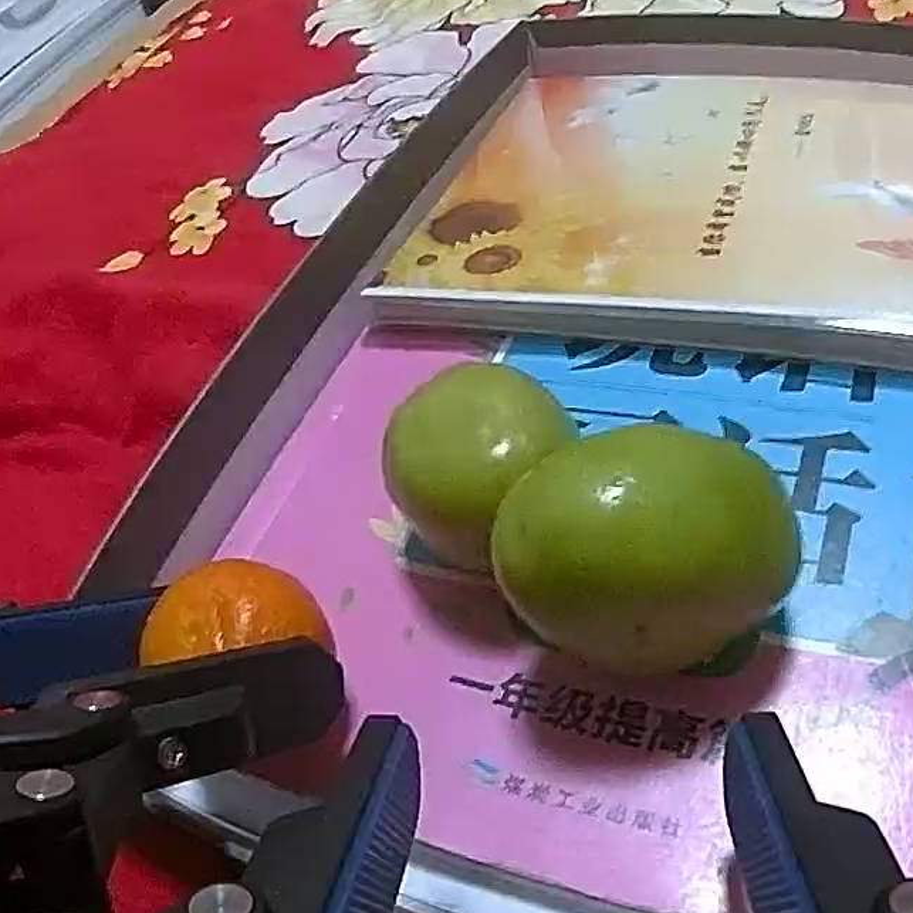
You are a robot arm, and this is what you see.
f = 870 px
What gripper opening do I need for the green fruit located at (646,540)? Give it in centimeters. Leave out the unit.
4.7
